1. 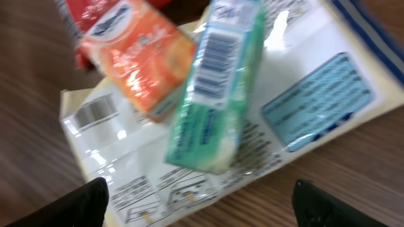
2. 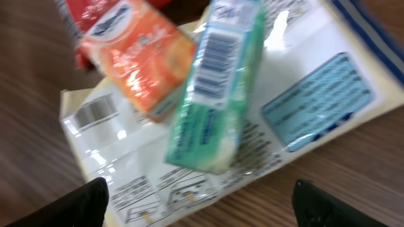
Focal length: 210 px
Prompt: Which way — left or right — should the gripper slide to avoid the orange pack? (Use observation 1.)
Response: Right.

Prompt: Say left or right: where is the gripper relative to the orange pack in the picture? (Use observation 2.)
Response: Right.

